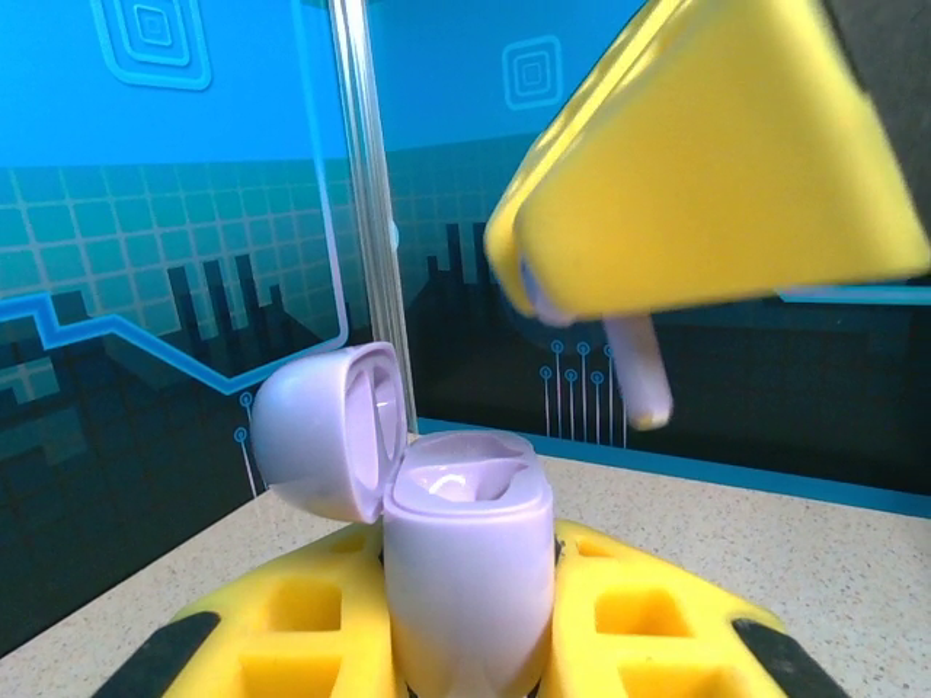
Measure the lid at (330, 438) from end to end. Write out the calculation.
Physical span ≈ 2.0 cm
Edge pixels: (321, 356), (339, 519)
Apparent span = √((339 - 321)² + (519 - 356)²) = 164 px
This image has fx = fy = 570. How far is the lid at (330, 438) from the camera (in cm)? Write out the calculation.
Distance = focal length · physical span / apparent span = 570 · 2.0 / 164 = 7.0 cm
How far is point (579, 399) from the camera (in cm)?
77.6
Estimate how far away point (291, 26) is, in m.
0.712
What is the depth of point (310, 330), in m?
0.773
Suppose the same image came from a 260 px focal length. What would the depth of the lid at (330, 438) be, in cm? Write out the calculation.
Distance = focal length · physical span / apparent span = 260 · 2.0 / 164 = 3.2 cm
